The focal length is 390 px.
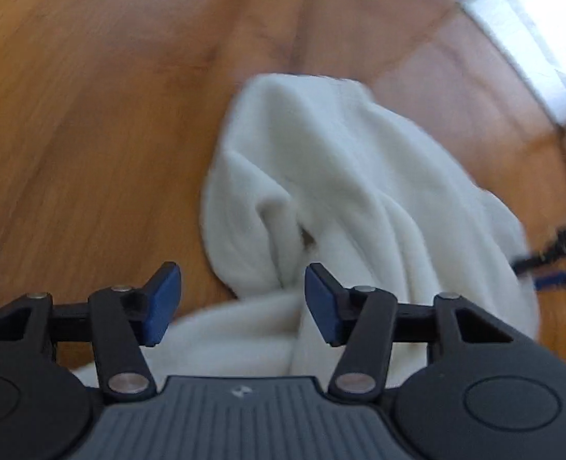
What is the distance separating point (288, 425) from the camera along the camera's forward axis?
5.6 cm

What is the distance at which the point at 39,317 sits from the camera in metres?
0.079

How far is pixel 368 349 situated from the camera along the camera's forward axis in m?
0.078

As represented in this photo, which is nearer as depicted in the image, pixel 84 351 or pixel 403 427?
pixel 403 427

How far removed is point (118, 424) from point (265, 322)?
137mm

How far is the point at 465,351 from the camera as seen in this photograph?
0.072 meters

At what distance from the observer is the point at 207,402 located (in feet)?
0.195

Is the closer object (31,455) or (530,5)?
(31,455)

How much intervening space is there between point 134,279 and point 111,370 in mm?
123

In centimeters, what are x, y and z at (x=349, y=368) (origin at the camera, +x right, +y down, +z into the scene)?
(1.3, 2.7, 7.1)

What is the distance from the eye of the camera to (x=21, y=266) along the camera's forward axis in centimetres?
15.1

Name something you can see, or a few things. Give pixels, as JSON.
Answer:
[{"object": "wooden floor", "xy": [28, 69]}]

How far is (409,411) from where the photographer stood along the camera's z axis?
0.058 m

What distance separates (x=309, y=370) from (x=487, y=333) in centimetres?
10.5

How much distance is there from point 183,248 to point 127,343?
130 millimetres

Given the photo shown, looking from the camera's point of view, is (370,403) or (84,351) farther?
(84,351)

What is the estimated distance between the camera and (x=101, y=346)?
73 mm

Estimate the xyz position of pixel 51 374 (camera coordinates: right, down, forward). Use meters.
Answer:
(-0.042, 0.028, 0.059)
